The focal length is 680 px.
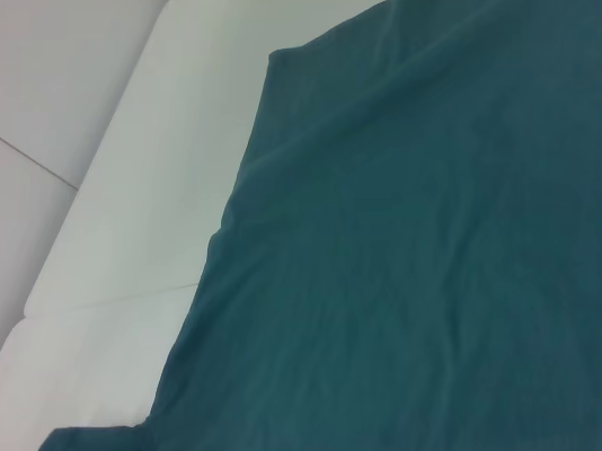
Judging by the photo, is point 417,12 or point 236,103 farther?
point 236,103

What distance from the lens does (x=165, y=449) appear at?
51.0cm

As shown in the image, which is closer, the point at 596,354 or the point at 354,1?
the point at 596,354

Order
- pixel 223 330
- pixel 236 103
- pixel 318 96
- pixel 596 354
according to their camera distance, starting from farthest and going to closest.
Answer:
pixel 236 103
pixel 318 96
pixel 223 330
pixel 596 354

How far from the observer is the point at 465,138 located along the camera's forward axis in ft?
1.580

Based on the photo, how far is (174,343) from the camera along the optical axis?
575 mm

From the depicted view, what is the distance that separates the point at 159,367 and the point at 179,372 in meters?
0.045

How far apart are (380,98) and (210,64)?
37.4cm

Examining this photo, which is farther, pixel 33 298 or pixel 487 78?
pixel 33 298

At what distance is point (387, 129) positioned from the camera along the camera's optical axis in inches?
21.44

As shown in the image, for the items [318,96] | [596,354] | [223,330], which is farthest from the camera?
[318,96]

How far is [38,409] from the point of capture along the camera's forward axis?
694 millimetres

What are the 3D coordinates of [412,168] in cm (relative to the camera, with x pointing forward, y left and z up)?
(50.2, -8.1, 4.2)

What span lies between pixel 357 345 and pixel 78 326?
0.405 meters

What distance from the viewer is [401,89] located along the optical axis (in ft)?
1.811

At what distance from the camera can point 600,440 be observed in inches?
12.32

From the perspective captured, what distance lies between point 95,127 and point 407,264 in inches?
27.02

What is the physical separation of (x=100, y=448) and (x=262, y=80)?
411 millimetres

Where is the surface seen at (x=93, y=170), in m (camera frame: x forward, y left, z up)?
(0.960, 0.292, 0.077)

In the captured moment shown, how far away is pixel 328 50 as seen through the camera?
2.236 feet

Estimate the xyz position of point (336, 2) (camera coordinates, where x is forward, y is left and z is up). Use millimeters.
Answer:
(727, -37, 234)

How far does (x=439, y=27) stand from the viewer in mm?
565

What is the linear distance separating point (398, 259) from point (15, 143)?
0.650 m
